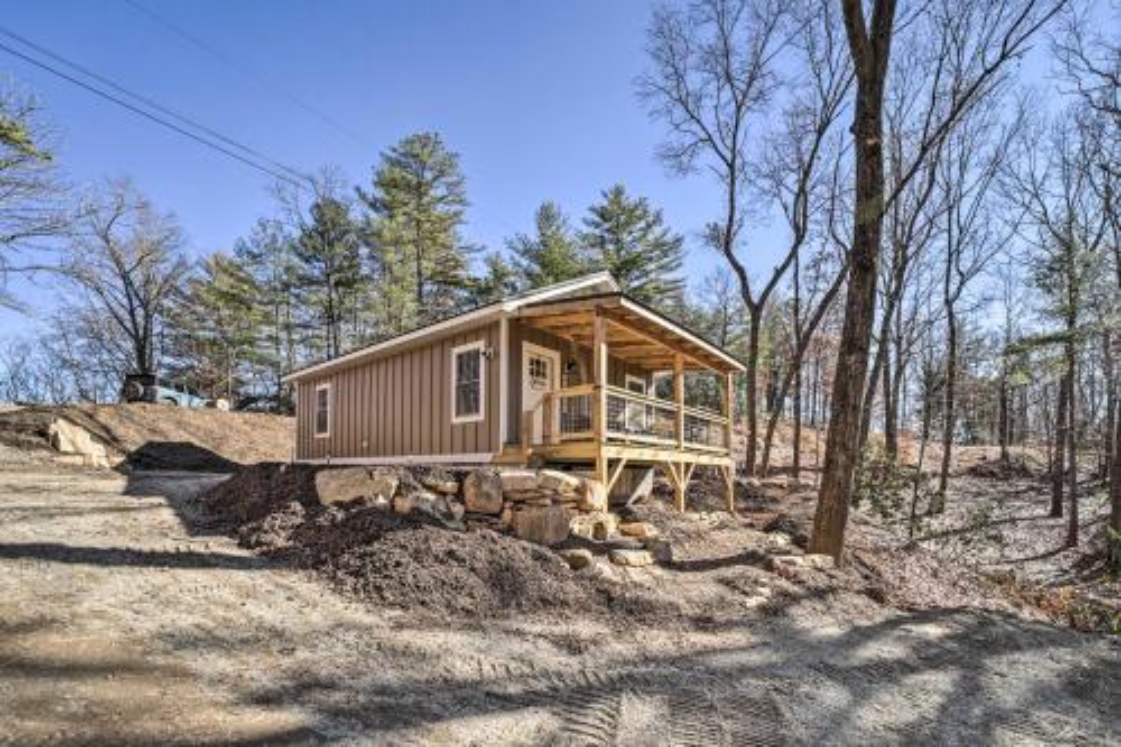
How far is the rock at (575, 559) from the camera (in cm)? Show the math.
Endpoints: (560, 555), (594, 555)
Physical size ≈ 34.5 cm
Apparent size = 594 − 560 = 34 px
Focal length ≈ 630 px
Depth = focal length × physical size / apparent size = 630 × 34.5 / 34 = 639.3 cm
